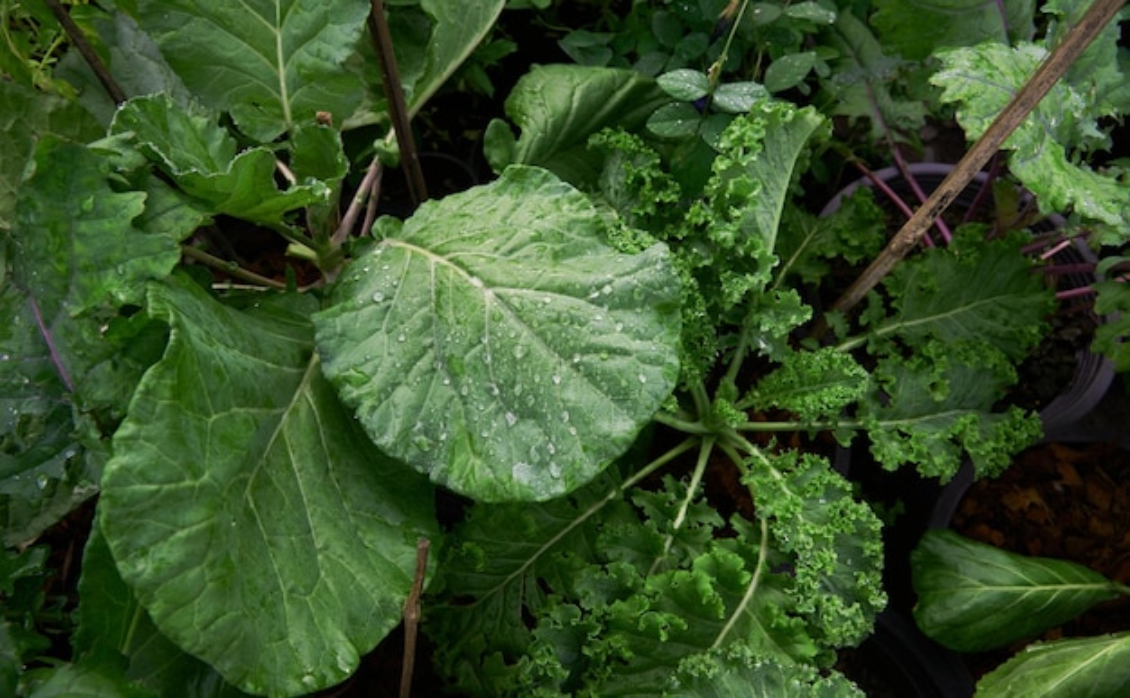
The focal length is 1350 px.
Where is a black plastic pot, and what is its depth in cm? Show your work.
Pixel: (1074, 253)
Opposite edges: (916, 163), (1103, 394)
Size in pixels = sqrt((1103 - 916)^2 + (394 - 163)^2) = 297 px
Physical size: about 25.1 cm
Depth = focal length * physical size / size in pixels = 1350 * 25.1 / 297 = 114.1 cm
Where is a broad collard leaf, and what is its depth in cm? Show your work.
Pixel: (502, 339)
Opposite edges: (318, 339), (676, 339)
Size in pixels = 676 - 318 = 358 px
Physical size: about 22.8 cm
Depth = focal length * physical size / size in pixels = 1350 * 22.8 / 358 = 86.0 cm
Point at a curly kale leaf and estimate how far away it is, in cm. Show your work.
Pixel: (963, 298)
Opposite edges: (869, 307), (1049, 291)
Size in pixels = sqrt((1049 - 869)^2 + (307 - 291)^2) = 181 px
Physical size: about 14.4 cm
Depth = focal length * physical size / size in pixels = 1350 * 14.4 / 181 = 107.4 cm
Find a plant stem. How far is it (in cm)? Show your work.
Pixel: (686, 500)
Opposite edges: (650, 574), (713, 437)
Size in pixels = sqrt((713 - 650)^2 + (574 - 437)^2) = 151 px
Physical size: about 11.9 cm
Depth = focal length * physical size / size in pixels = 1350 * 11.9 / 151 = 106.4 cm
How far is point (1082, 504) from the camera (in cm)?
117.4
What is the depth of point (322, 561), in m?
0.850
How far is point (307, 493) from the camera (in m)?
0.860
